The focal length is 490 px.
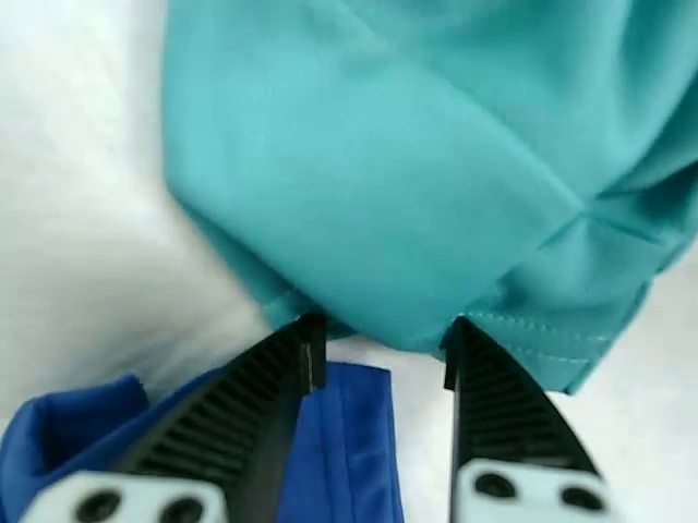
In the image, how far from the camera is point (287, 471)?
5.21 inches

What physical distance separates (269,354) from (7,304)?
0.066 meters

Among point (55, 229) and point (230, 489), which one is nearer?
point (230, 489)

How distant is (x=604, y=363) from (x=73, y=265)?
13.5cm

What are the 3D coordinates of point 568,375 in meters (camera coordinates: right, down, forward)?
(0.058, 0.030, 0.130)

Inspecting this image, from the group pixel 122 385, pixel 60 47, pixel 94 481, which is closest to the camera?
pixel 94 481

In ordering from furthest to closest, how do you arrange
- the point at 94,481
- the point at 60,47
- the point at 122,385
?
the point at 122,385 → the point at 60,47 → the point at 94,481

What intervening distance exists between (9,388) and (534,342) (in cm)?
13.7

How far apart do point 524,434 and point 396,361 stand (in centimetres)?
4.5

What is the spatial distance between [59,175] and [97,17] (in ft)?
0.111

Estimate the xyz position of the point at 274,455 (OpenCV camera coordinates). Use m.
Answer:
(-0.015, 0.039, 0.098)

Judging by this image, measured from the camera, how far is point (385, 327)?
0.396 ft

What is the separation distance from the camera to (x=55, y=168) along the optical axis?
0.106 metres

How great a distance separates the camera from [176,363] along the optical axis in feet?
0.415

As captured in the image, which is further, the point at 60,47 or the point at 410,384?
the point at 410,384

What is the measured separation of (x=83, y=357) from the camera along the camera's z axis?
125mm

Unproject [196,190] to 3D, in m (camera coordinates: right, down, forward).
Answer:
(-0.032, -0.015, 0.104)

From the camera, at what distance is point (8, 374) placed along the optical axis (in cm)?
12.7

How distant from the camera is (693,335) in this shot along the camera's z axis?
0.417 feet

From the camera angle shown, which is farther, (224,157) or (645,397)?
(645,397)

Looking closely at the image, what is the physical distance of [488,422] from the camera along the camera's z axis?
90 millimetres

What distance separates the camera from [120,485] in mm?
74

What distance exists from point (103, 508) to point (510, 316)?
0.098 meters
